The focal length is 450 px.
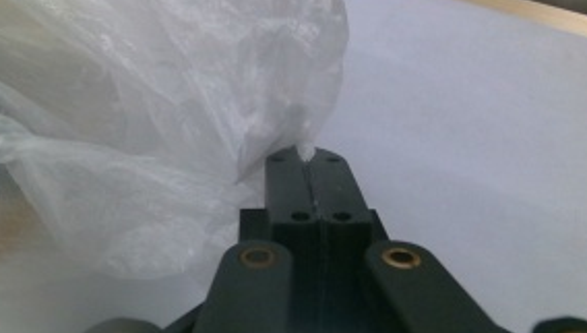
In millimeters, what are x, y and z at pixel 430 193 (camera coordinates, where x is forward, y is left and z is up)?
(230, -68, -13)

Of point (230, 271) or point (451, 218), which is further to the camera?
point (451, 218)

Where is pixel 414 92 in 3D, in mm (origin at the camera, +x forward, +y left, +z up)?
(280, -73, 46)

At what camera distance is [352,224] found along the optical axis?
0.081 m

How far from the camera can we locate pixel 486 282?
20.0cm

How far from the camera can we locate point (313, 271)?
3.23 inches

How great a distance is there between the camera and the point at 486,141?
253 millimetres

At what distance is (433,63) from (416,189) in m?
0.107

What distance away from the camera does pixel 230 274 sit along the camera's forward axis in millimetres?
67

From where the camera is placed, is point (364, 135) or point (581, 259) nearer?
point (581, 259)

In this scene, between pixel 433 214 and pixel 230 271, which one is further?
pixel 433 214

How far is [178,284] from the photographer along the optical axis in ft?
0.638

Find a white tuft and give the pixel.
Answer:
(302,152)

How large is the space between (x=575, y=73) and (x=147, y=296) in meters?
0.285

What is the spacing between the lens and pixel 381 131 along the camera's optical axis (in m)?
0.258

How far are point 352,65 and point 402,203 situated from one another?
0.364ft

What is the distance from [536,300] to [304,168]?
0.142 meters

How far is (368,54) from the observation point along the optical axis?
0.303 meters
